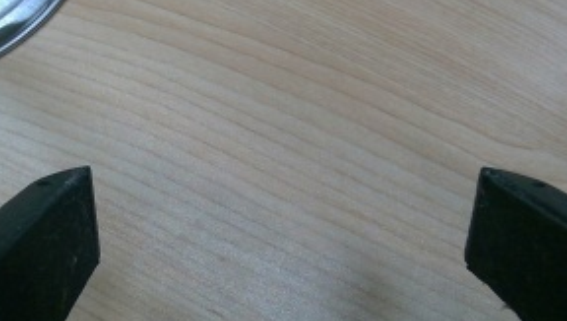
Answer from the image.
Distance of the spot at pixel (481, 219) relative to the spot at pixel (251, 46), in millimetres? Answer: 99 millimetres.
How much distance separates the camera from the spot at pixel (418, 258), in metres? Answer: 0.132 metres.
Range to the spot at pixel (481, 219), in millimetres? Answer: 92 millimetres.
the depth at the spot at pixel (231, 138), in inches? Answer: 5.5 inches.
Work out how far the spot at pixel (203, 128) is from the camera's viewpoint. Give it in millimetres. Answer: 139 millimetres.
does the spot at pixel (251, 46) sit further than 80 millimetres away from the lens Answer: Yes.
